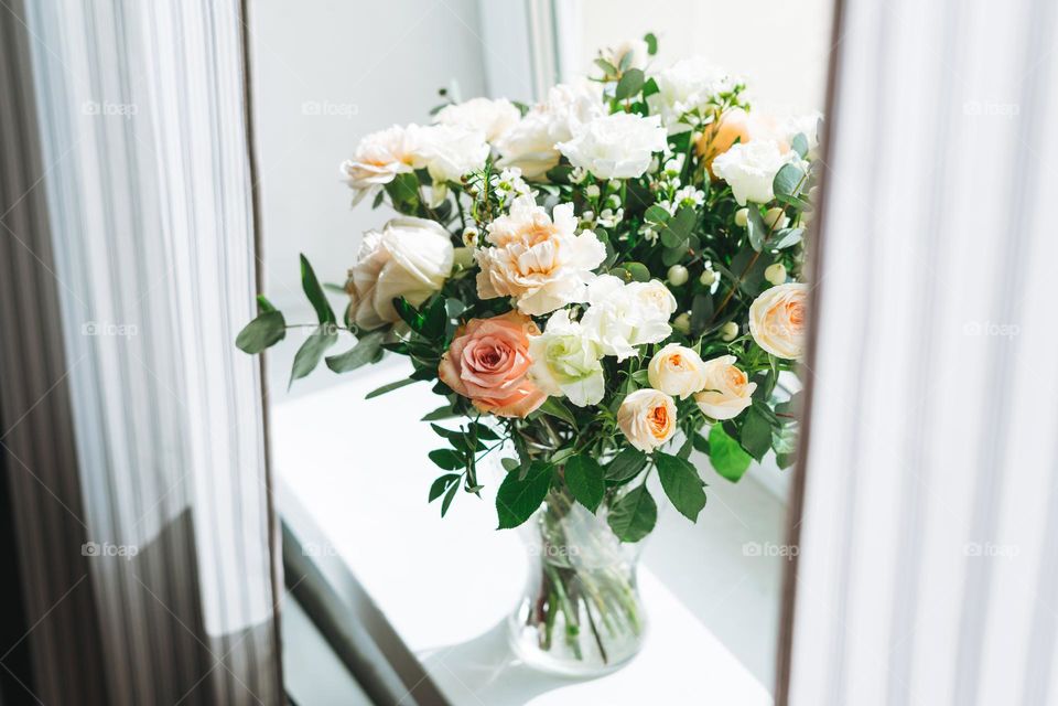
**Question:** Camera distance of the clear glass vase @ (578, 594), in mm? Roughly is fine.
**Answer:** 1022

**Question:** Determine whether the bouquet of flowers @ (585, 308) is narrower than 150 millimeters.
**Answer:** No.

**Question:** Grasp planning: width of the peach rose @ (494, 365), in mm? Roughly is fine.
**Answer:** 63

